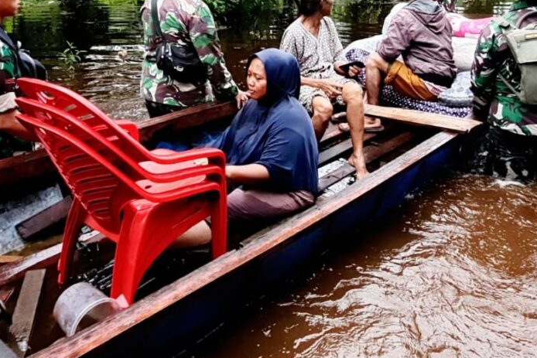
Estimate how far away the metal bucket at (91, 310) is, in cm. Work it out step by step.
Opposite edges: (61, 330), (116, 299)
True size ≈ 24.3 cm
Size in the image = √((116 - 61)² + (330 - 299)²) = 63 px
Focal length ≈ 510 px
Depth = focal length × true size / size in the image = 510 × 24.3 / 63 = 196.7 cm
